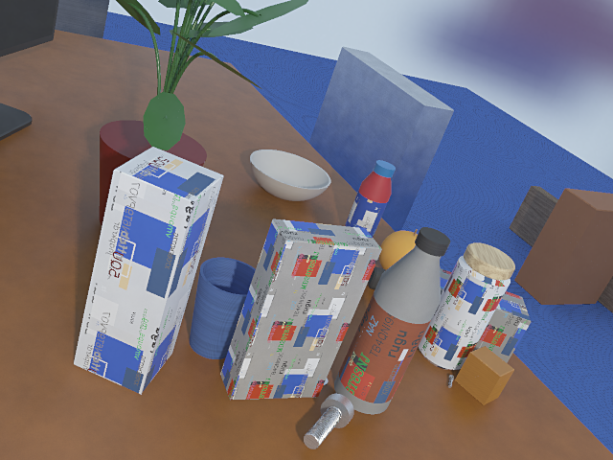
Input: How do the jar at x=466, y=305 and the surface at x=156, y=347 compare, which is closer to the camera? Tell me briefly.
Output: I'd say the surface at x=156, y=347.
Input: Between the bolt at x=330, y=419 and the block at x=484, y=375, which is at greater depth? Tell me briefly.
Output: The block is deeper.
Input: Guess how far the bottle at x=372, y=198 is from the lens. Tell me briefly.
Output: About 38.0 inches.
Input: i need the depth for the surface at x=453, y=350
Tell me briefly.
Output: About 30.1 inches.
Input: Camera-to-surface at x=409, y=277 range? Tell me briefly.
Output: Somewhere near 24.1 inches.
Input: Depth comparison between the surface at x=243, y=270 and the surface at x=143, y=169: which is farther? Tell me briefly.
Output: The farther one is the surface at x=243, y=270.
Input: How far from the camera would you say the surface at x=98, y=262 is? Tell me briefly.
Output: The camera is 21.6 inches from the surface at x=98, y=262.
Input: What's the distance to the surface at x=301, y=294 from the camera position? Tell me briefly.
Output: Approximately 23.0 inches.
